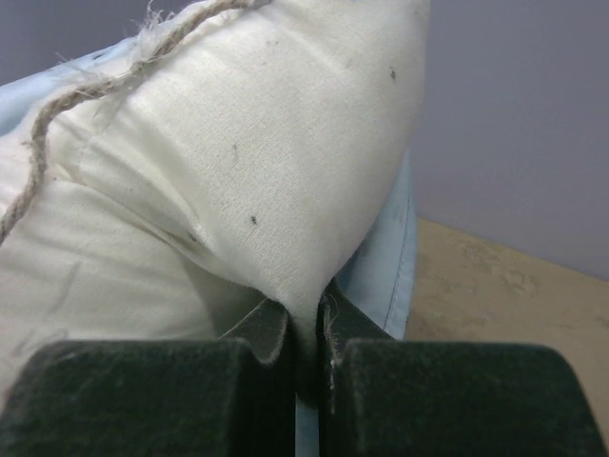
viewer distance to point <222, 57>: 11.2 cm.
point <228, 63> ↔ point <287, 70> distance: 1.8 cm.
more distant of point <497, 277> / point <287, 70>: Point <497, 277>.
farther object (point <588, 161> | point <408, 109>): Point <588, 161>.
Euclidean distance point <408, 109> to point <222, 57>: 6.3 cm.
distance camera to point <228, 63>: 11.2 cm.
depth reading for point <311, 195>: 10.6 cm.
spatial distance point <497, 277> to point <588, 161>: 23.1 cm.
